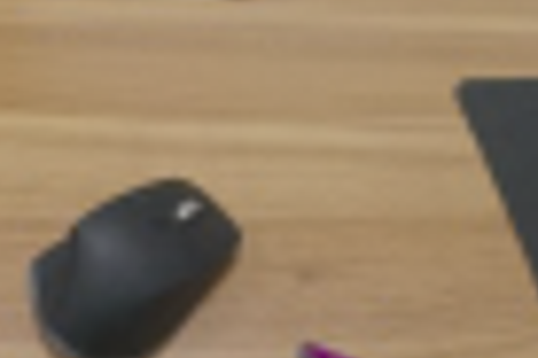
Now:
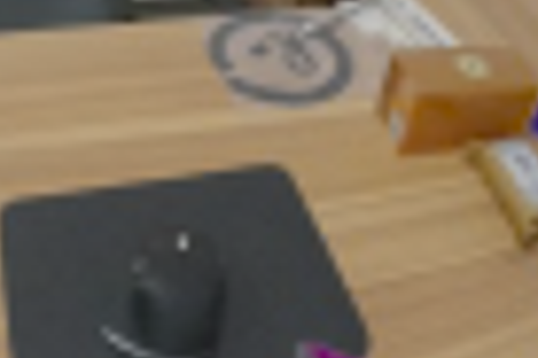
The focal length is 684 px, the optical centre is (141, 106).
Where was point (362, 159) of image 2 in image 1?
out of view
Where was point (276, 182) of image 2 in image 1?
out of view
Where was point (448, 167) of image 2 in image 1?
out of view
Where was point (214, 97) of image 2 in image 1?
out of view
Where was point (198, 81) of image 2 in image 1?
out of view
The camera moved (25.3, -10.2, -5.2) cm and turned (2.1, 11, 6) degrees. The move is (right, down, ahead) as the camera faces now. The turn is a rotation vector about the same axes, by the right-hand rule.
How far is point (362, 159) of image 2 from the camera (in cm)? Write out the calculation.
Same point in image 1: out of view, so can't triangulate
Estimated depth ≈ 61.7 cm
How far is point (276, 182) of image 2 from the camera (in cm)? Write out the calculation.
Same point in image 1: out of view, so can't triangulate
Estimated depth ≈ 58.9 cm
